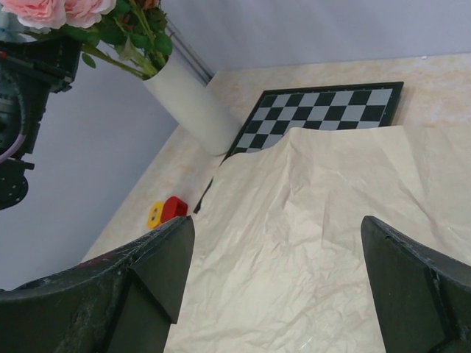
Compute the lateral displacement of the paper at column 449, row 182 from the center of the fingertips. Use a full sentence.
In the left-right direction, the paper at column 449, row 182 is displaced from the claw by 8.8 inches right.
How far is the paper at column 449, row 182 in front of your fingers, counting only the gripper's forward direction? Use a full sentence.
Looking down the gripper's axis, the fingertips are behind the paper at column 449, row 182 by 7.3 inches.
